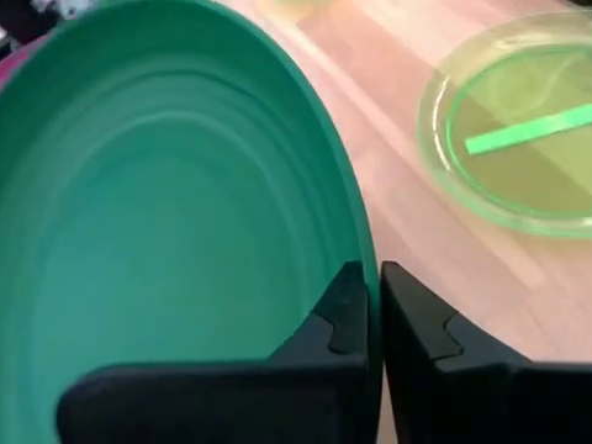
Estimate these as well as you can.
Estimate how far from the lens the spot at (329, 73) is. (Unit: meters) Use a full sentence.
Along the camera's viewing axis, the spot at (329, 73) is 0.306 meters out.
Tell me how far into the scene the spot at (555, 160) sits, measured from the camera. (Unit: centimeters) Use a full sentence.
Measured from the camera, the spot at (555, 160) is 21.0 centimeters away.
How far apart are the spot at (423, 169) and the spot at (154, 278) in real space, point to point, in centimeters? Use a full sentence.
From the spot at (423, 169) to the spot at (154, 278) it is 16.3 centimeters.
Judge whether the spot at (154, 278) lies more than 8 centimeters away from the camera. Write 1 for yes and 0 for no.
1
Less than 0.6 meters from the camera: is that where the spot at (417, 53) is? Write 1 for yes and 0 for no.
1
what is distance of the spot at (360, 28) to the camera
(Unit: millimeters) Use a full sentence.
The spot at (360, 28) sits 316 millimeters from the camera.
